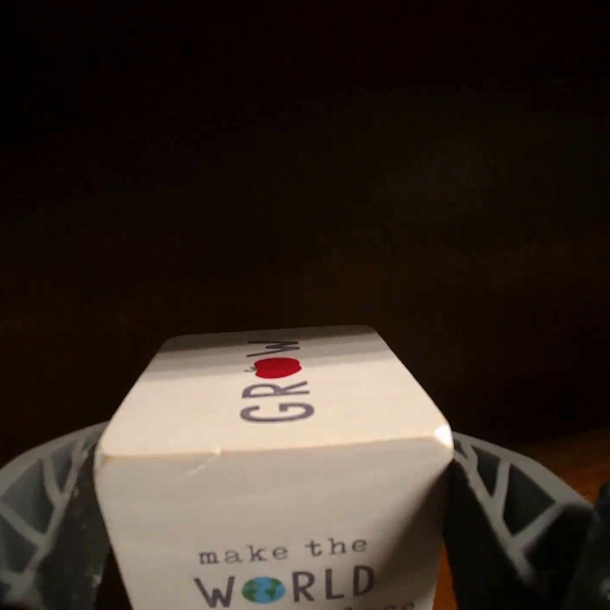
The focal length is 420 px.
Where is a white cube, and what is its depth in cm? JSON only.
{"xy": [268, 499], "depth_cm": 8.2}
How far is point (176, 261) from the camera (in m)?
0.318
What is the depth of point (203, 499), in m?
0.082
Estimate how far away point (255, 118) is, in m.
0.289
